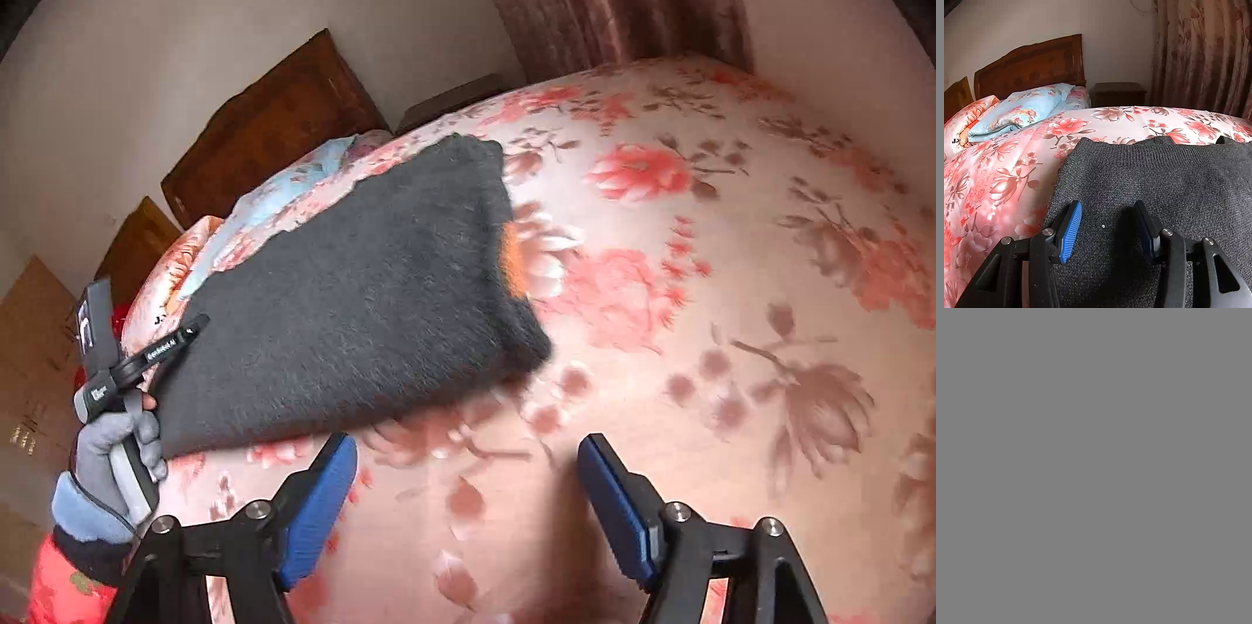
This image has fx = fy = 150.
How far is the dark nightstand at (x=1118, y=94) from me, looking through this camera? Around 122.8 cm
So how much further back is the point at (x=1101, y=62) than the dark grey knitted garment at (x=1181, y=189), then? Around 119.4 cm
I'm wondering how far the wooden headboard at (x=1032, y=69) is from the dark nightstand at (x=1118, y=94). Around 95.4 cm
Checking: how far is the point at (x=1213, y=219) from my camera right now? Around 8.8 cm
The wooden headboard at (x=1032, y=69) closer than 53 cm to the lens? No
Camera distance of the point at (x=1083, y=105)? Around 103.0 cm
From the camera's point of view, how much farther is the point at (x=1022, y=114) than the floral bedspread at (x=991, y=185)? Around 44.1 cm
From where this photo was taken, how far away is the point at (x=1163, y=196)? Around 12.2 cm
